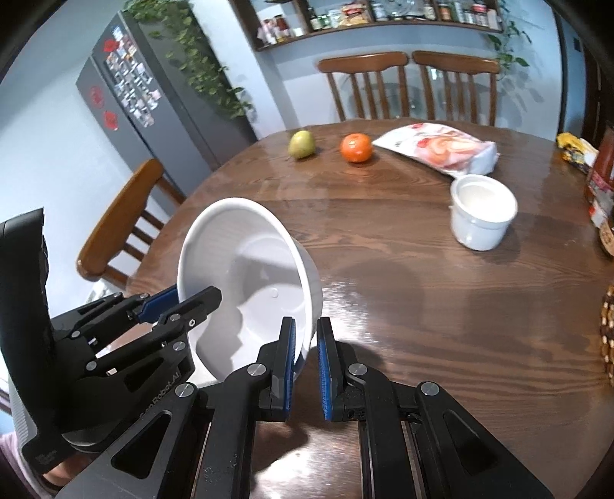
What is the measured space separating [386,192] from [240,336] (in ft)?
0.977

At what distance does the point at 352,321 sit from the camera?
24.2 cm

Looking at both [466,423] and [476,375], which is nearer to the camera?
[466,423]

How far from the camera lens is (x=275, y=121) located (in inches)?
49.46

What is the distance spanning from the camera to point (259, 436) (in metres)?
0.192

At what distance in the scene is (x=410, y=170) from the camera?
0.357 m

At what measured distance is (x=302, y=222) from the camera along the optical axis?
0.358 metres

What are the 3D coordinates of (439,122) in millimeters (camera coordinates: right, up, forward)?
(330, 344, 436)

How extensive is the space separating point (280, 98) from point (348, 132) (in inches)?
38.79

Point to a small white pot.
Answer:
(481,214)

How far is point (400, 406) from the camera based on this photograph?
6.3 cm

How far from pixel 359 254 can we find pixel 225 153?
1.266 metres

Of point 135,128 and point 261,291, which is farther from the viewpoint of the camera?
point 135,128

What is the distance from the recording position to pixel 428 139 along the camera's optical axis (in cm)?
32.5

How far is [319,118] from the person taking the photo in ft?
4.319

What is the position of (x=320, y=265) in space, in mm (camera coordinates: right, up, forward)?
(20, -3, 300)

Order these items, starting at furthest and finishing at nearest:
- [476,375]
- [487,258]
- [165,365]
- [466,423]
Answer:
[487,258]
[476,375]
[165,365]
[466,423]

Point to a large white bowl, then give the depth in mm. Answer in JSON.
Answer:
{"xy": [245, 268], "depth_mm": 175}

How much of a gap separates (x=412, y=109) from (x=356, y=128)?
2.763 feet
